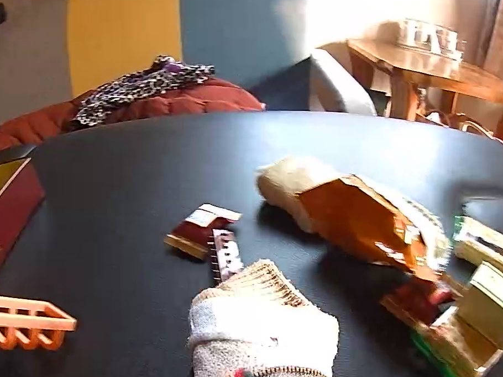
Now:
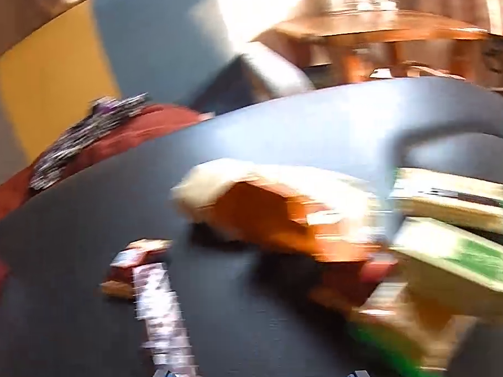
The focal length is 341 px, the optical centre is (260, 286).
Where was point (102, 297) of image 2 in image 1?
[164, 248]
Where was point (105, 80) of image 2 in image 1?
[175, 41]
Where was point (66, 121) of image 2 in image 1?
[123, 68]
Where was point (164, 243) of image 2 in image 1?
[233, 214]
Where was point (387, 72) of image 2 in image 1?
[437, 117]
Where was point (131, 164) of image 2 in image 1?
[197, 129]
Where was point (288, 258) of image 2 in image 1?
[356, 263]
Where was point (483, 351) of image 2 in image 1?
out of view
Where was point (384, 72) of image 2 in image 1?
[435, 116]
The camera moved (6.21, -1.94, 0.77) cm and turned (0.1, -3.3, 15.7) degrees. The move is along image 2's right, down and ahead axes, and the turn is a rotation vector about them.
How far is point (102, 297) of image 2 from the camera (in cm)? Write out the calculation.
In image 1: (164, 248)
Lens distortion: too large to triangulate
Depth ≈ 27.3 cm
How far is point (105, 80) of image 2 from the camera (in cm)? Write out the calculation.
In image 1: (175, 41)
Lens distortion: too large to triangulate
Depth ≈ 79.1 cm
